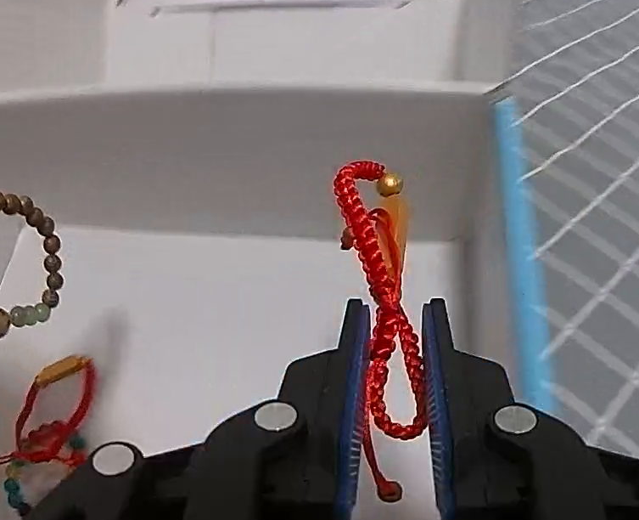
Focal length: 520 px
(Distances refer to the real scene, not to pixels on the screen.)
dist the spot at pixel (632, 252) to the spot at pixel (96, 431) - 35.8 cm
depth at the spot at pixel (231, 452) - 7.7 cm
closer: the spot at pixel (145, 80) or the spot at pixel (494, 269) - the spot at pixel (494, 269)
depth reading for the spot at pixel (499, 5) - 23.1 cm
shallower of the spot at pixel (120, 76) and the spot at pixel (632, 252) - the spot at pixel (632, 252)
the spot at pixel (96, 431) z distance from camera - 27.2 cm
est. distance the spot at pixel (499, 5) to the spot at pixel (231, 452) - 24.4 cm
